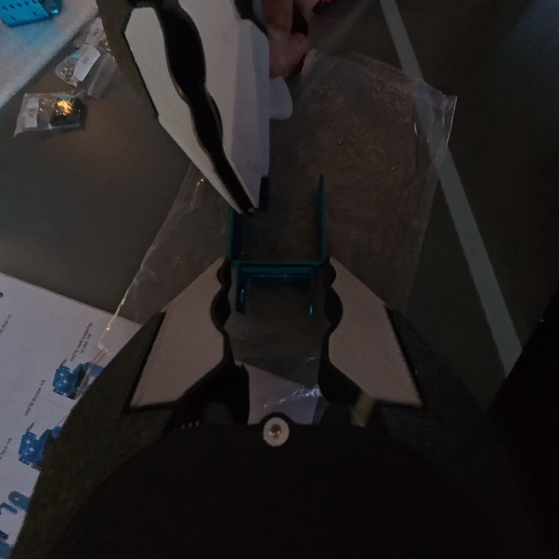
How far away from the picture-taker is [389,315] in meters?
0.090

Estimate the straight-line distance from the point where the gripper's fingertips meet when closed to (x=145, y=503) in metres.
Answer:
0.126

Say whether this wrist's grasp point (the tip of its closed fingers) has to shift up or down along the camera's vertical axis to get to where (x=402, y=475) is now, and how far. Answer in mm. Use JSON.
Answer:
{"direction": "down", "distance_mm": 52}

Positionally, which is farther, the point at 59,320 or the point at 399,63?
the point at 399,63

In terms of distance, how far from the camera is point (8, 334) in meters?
0.160

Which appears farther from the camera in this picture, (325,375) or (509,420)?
(509,420)

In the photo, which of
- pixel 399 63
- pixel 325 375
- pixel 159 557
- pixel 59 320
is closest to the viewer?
pixel 159 557

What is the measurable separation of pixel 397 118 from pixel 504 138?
0.075 metres

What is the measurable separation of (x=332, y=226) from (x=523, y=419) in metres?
0.149

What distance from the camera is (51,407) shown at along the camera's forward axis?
0.146 meters

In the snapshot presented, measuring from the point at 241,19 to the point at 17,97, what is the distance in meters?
0.270

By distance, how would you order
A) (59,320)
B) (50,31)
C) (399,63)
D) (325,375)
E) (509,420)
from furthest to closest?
1. (50,31)
2. (399,63)
3. (59,320)
4. (509,420)
5. (325,375)

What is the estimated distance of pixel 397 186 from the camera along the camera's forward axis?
0.165 metres

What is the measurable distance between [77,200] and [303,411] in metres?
0.224

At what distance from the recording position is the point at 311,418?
13.5cm

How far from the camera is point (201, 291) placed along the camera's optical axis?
0.102m

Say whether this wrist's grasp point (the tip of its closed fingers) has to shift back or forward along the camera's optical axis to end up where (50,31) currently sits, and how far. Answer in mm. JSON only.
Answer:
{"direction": "forward", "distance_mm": 71}

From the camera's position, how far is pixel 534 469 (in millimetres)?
119

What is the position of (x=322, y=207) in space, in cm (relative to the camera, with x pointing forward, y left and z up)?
(14.8, -2.7, 4.6)

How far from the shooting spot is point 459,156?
16.7 centimetres

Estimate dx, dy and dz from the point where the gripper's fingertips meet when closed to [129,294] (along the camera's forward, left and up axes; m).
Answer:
(0.008, 0.103, -0.025)

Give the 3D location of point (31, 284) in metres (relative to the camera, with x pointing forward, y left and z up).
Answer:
(0.168, 0.178, -0.003)

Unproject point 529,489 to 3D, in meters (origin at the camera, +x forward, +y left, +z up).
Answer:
(0.119, -0.126, -0.106)

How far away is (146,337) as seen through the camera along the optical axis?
79mm

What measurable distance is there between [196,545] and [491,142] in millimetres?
252

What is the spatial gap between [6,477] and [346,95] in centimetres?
34.2

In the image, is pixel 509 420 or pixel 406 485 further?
pixel 509 420
